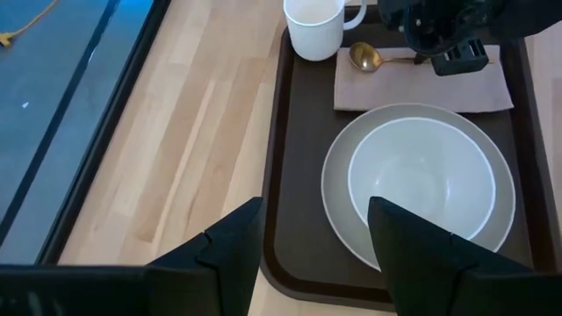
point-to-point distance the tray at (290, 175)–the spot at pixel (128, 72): 36.1 centimetres
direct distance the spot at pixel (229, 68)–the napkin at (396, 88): 28.1 centimetres
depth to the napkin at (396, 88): 42.6 centimetres
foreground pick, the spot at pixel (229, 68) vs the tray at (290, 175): the tray at (290, 175)
